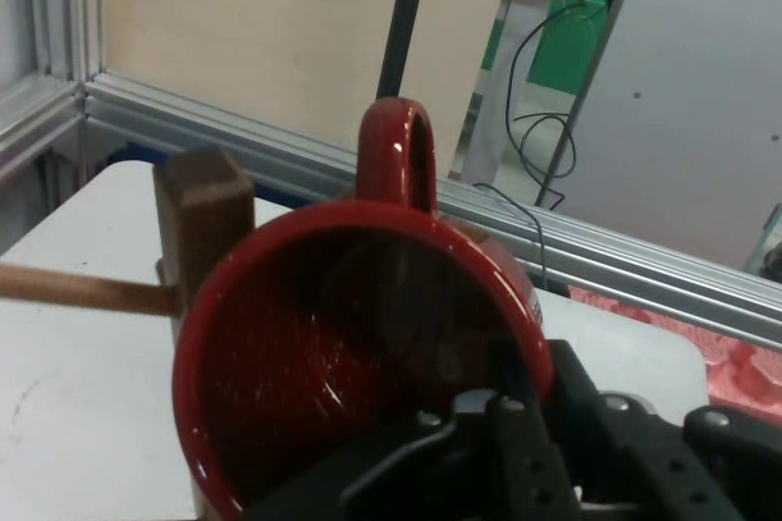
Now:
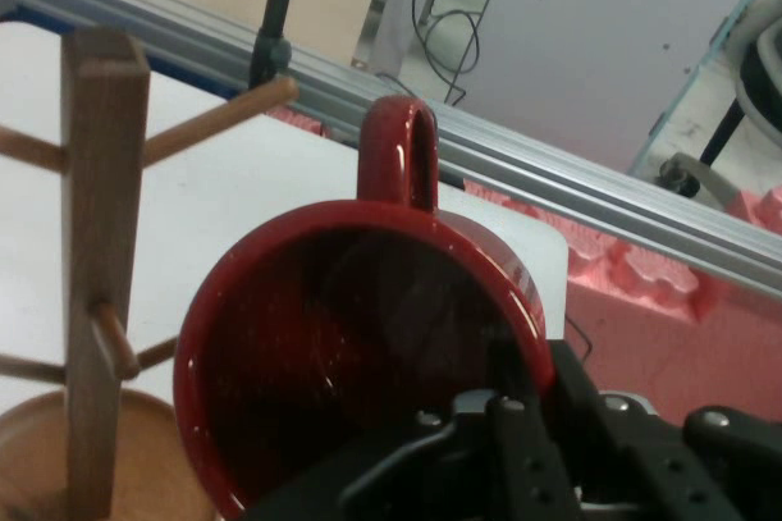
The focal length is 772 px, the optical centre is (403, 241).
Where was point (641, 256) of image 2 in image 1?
[768, 359]
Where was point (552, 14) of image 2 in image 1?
[649, 113]
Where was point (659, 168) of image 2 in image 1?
[764, 259]
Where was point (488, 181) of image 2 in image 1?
[593, 285]
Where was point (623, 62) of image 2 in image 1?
[730, 156]
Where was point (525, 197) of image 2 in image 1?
[639, 302]
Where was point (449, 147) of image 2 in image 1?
[553, 253]
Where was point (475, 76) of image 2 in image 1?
[572, 178]
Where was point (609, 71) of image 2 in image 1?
[715, 165]
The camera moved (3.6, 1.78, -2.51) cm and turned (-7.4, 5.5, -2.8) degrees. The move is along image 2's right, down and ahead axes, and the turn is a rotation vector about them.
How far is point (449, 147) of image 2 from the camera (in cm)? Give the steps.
Same point in image 1: (553, 253)
Lens distortion: small
Corrected for the turn = (553, 253) rotated by (7.4, -5.5, 2.8) degrees = (480, 159)
Shift in x = 480 − 449 = 31 px
Pixels from centre = 480 − 403 = 77 px
Depth = (focal length × move right − pixels from centre × move ahead) ÷ shift = (772 × 3.6 − 77 × (-2.51)) ÷ 31 = (2779.2 − (-193.27)) ÷ 31 = 2972.47 ÷ 31 = 95.9 cm
